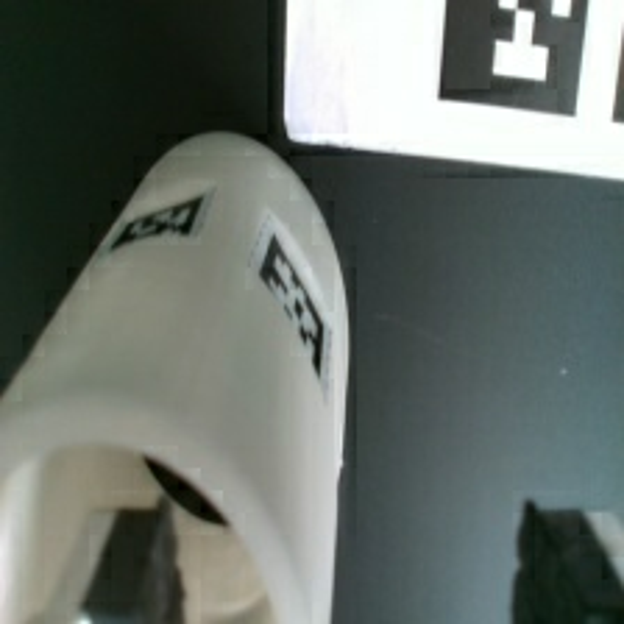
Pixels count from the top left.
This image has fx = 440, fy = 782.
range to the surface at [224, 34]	14.8 centimeters
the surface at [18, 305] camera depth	15.9 centimeters
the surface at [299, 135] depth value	15.3 centimeters
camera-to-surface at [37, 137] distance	15.1 centimeters
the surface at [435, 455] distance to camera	17.1 centimeters
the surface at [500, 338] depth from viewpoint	16.5 centimeters
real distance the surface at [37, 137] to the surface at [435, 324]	14.5 centimeters
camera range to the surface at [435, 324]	16.3 centimeters
